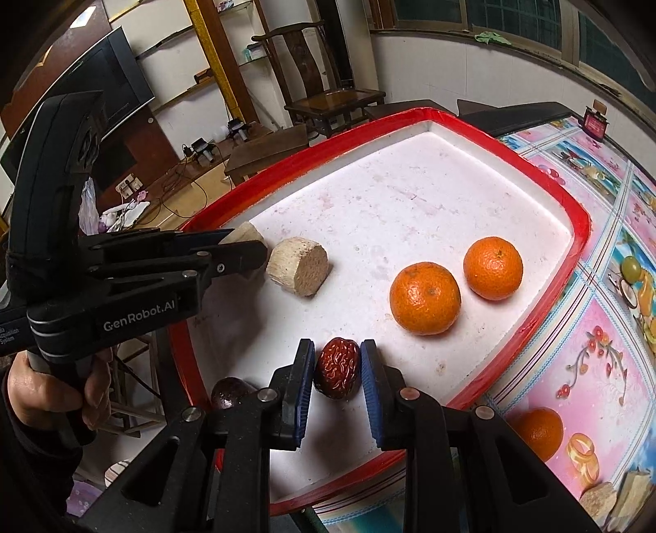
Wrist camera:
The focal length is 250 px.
Of the two, the surface at x=506, y=326 and the surface at x=386, y=402, the one nearest the camera is the surface at x=386, y=402.
Weighing the surface at x=540, y=317 against the surface at x=494, y=185 for camera distance, the nearer is the surface at x=540, y=317.
The surface at x=148, y=168 has a depth from the camera of 1344 millimeters.
Depth comparison of the surface at x=421, y=242 and the surface at x=350, y=336: the farther is the surface at x=421, y=242.
